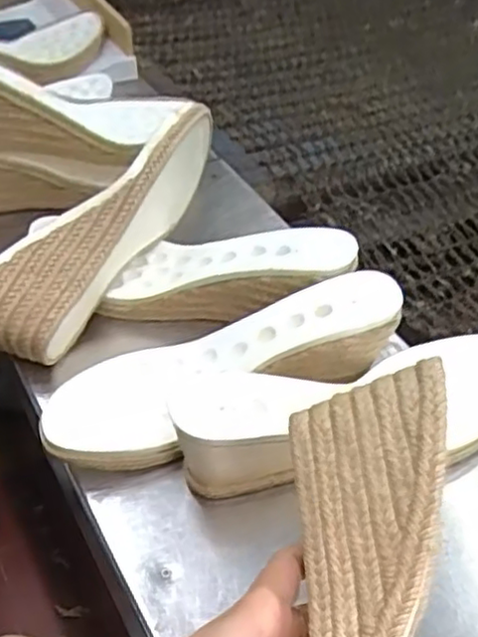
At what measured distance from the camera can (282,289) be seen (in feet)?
1.559

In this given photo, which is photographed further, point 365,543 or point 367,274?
point 367,274

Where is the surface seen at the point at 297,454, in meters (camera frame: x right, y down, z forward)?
(0.025, 0.058, 0.280)

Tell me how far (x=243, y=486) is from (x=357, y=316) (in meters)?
0.131

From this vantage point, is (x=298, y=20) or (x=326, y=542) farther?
(x=298, y=20)

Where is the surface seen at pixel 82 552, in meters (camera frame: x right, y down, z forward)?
(-0.287, 0.430, 1.198)

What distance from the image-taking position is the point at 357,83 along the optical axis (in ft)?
2.927

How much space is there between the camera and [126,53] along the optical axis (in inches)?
30.92

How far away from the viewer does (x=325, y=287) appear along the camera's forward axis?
1.500 ft

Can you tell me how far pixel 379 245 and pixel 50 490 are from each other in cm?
89.6

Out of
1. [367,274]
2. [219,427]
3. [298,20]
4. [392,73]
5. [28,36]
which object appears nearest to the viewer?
[219,427]

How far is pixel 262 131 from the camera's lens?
791mm

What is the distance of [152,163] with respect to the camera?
19.24 inches

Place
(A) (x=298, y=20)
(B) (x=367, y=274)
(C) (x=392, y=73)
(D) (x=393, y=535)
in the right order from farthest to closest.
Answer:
(A) (x=298, y=20) → (C) (x=392, y=73) → (B) (x=367, y=274) → (D) (x=393, y=535)

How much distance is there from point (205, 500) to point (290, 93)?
24.12 inches

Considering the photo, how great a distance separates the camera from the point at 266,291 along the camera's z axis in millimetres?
484

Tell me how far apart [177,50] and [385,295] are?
62.9 cm

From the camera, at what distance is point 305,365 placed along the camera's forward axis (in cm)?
43.8

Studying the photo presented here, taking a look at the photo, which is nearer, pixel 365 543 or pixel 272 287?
pixel 365 543

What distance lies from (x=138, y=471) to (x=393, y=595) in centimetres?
20.9

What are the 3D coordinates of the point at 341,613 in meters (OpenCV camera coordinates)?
(0.039, 0.111, 0.241)

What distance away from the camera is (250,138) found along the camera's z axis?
772 millimetres

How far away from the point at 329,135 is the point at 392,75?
7.57 inches
